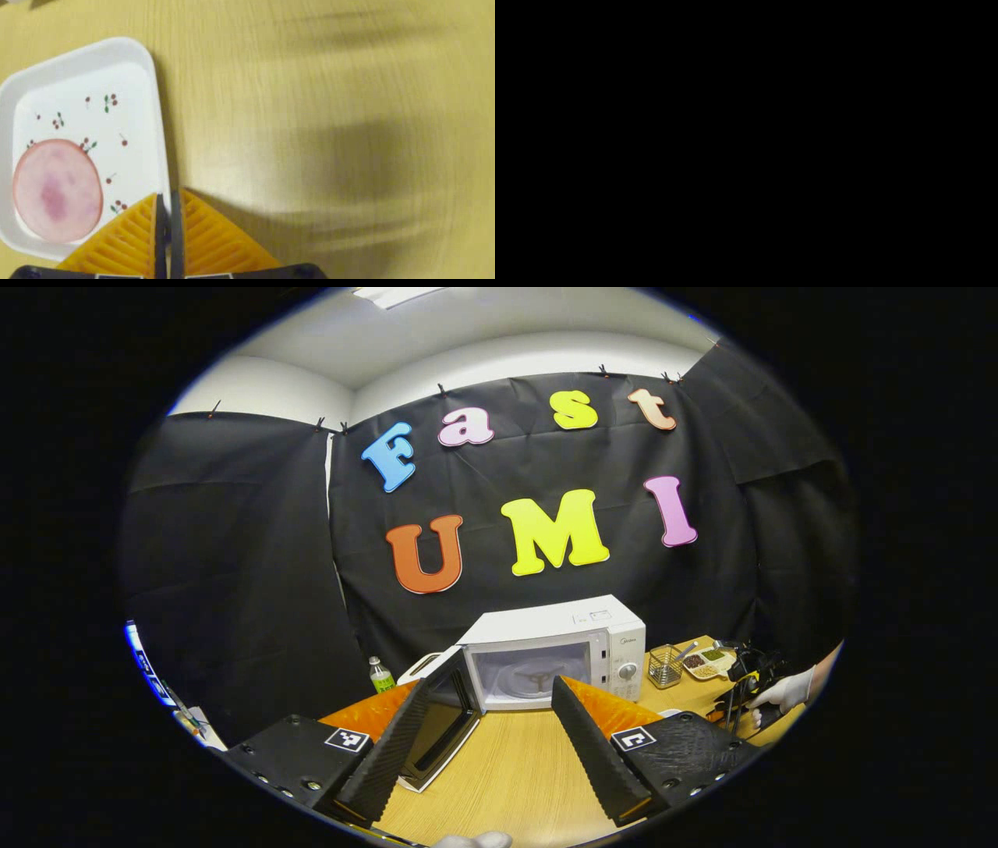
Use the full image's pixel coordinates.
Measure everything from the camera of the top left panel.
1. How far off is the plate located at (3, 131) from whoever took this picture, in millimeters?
156
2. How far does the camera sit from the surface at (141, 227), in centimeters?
11.3
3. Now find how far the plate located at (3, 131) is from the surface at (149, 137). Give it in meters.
0.120
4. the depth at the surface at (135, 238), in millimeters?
104
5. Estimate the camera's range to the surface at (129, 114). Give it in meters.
0.157
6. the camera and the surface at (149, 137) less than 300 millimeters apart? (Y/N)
Y
